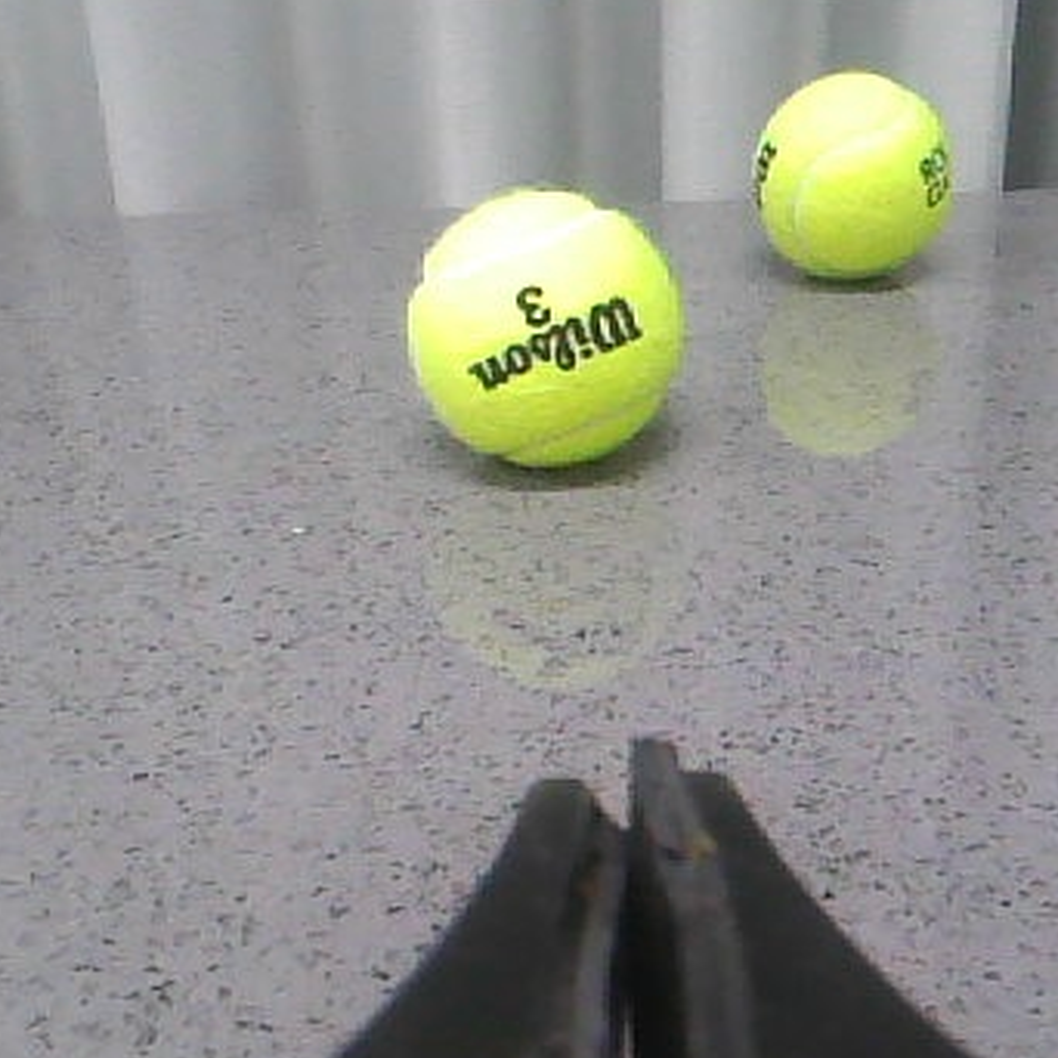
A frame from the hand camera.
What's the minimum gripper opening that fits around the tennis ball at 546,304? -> around 65mm
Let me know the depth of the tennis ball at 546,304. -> around 346mm
